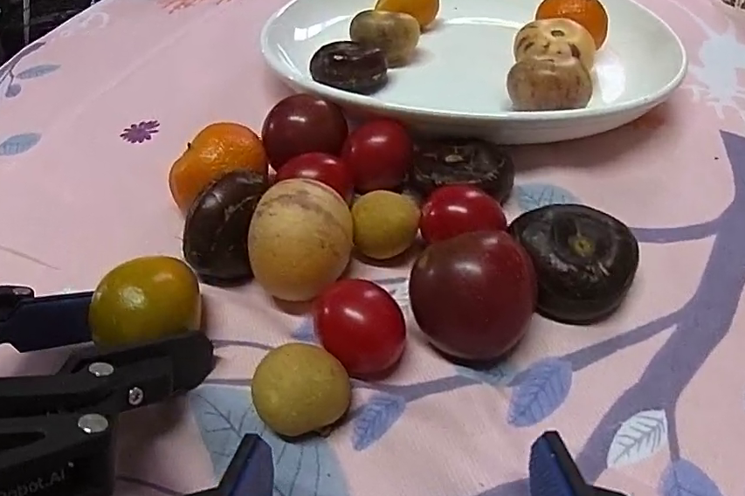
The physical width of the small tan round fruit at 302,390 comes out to 2.8 cm.
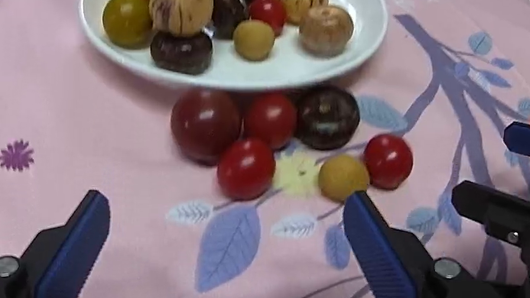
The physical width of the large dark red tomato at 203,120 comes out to 3.7 cm.
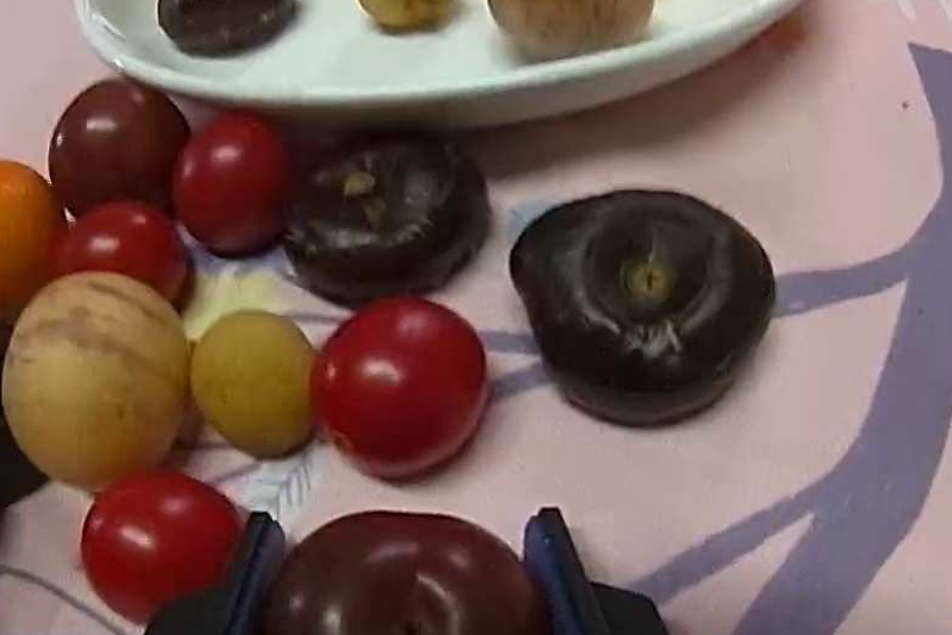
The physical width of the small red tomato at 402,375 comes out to 3.1 cm.
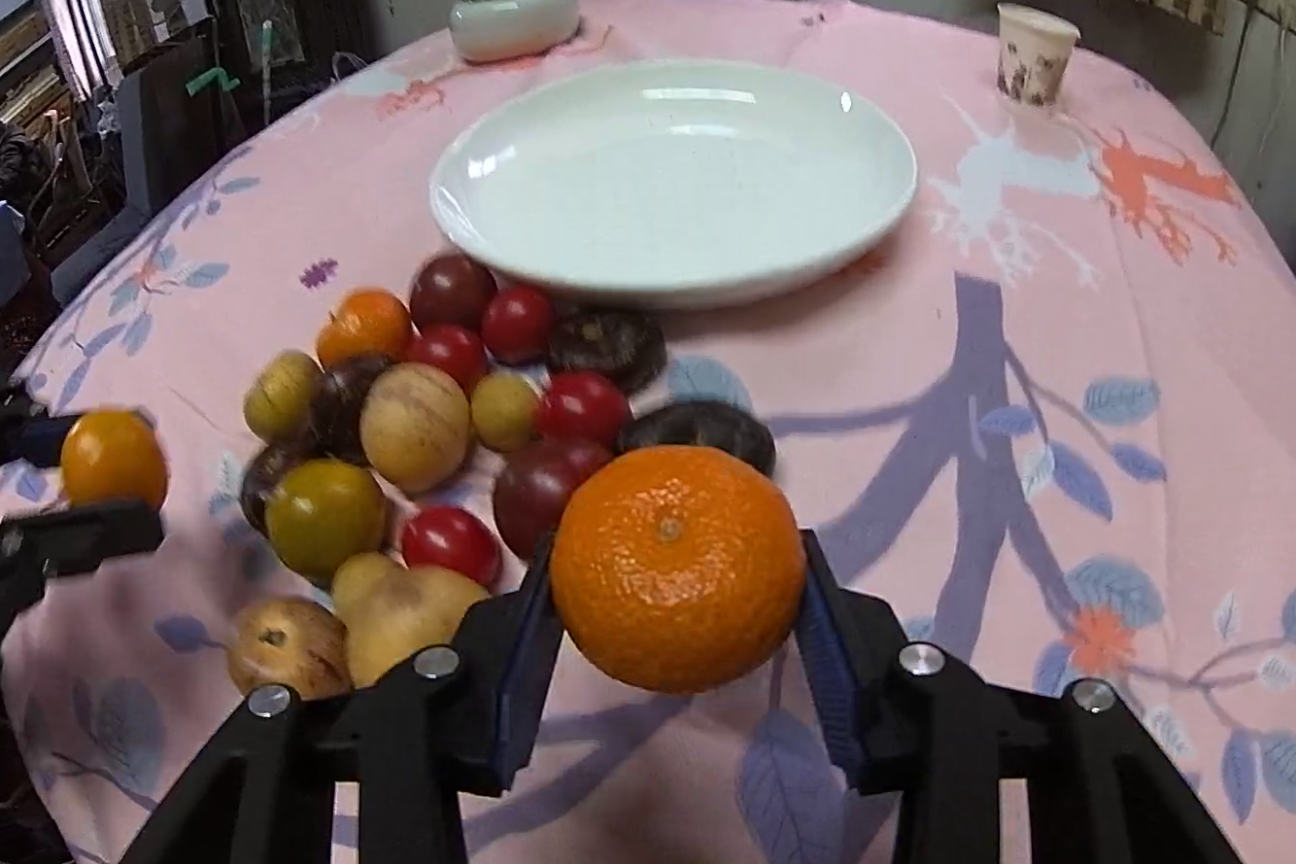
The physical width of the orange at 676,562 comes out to 4.4 cm.
